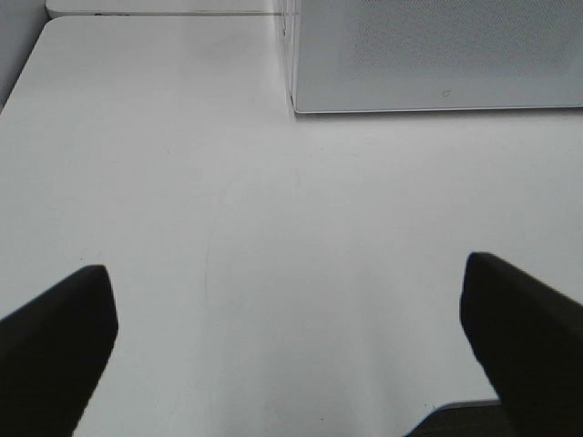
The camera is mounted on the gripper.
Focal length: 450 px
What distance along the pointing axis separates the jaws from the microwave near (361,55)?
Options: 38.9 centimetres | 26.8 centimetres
38.9 centimetres
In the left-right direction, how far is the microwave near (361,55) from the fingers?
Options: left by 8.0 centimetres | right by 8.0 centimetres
right by 8.0 centimetres
